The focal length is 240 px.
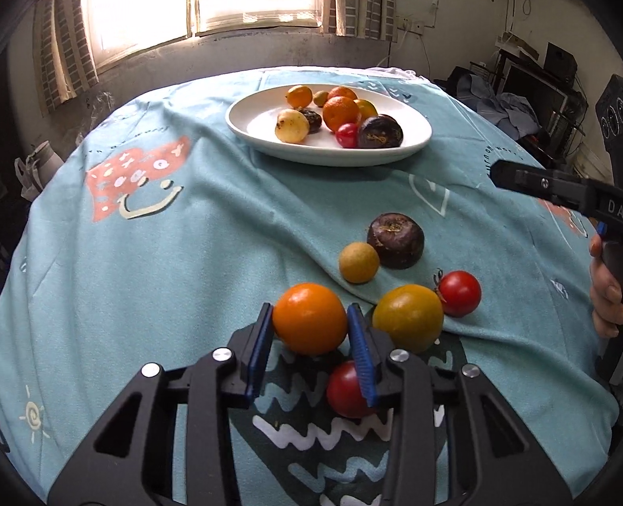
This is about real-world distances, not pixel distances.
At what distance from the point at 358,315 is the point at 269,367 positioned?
0.056 meters

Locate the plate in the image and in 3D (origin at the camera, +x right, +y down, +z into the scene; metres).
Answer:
(408,148), at (0.091, -0.097, 0.199)

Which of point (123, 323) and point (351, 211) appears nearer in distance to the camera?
point (123, 323)

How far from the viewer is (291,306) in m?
0.110

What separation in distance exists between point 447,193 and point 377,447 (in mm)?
211

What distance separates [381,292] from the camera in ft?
0.494

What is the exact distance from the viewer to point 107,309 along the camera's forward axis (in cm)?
12.5

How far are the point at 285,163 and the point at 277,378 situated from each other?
187mm

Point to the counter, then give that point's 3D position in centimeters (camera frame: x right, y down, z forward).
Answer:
[171, 253], at (-10.3, 0.1, 15.8)

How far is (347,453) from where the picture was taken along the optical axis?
0.089 metres

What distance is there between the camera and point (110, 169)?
215 mm

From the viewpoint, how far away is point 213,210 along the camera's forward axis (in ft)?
0.599

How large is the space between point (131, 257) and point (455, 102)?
2.054 ft

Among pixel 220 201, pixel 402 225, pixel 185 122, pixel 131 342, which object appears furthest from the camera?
pixel 185 122

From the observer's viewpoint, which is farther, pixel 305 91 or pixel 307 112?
pixel 305 91

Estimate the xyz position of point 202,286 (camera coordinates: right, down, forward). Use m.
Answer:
(-0.070, 0.022, 0.146)

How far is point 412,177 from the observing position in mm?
212

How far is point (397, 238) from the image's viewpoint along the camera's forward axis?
157 millimetres

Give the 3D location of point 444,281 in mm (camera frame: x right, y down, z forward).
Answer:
(85, 18, 138)
